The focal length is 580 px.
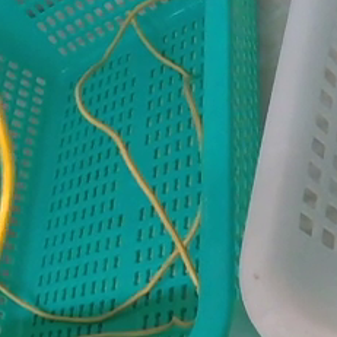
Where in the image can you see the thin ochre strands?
(142, 184)

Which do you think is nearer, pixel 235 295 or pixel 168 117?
pixel 235 295

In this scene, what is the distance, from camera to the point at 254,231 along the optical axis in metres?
0.20

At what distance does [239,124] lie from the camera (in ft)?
0.85

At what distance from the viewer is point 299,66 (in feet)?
0.73

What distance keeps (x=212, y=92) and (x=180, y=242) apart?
0.12 metres

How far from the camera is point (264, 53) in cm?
38.9

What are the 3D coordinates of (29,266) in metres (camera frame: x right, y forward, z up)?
(-0.104, 0.421, -0.073)

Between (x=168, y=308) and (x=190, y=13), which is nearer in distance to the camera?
(x=168, y=308)

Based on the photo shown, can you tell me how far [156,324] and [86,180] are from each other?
0.14 m

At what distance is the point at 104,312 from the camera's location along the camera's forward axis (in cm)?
35.9

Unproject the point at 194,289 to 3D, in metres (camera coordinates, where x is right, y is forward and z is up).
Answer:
(0.015, 0.327, -0.070)

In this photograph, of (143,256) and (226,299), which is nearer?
(226,299)

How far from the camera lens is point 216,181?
0.721 feet

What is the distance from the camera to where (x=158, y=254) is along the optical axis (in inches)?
13.99

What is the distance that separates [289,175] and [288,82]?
3.8 cm

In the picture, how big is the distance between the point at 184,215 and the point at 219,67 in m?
0.13

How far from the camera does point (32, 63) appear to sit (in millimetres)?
501
